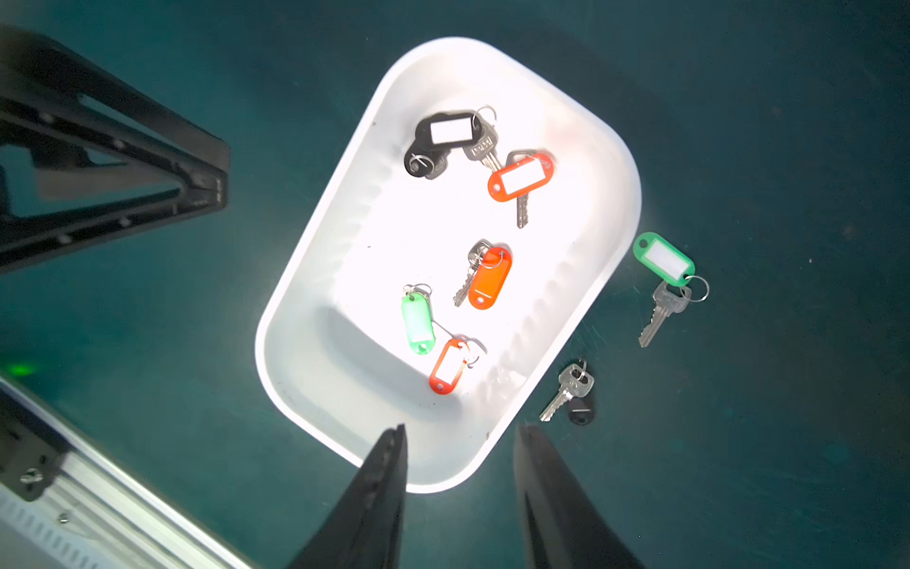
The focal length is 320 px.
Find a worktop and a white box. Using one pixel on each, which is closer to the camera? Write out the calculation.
Worktop: at (739, 442), depth ~ 25.2 cm
White box: at (315, 276), depth ~ 22.6 cm
Depths: 22.6 < 25.2
Closer: white box
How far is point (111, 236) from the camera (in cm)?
12.0
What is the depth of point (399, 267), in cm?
25.7
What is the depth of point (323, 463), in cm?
28.9
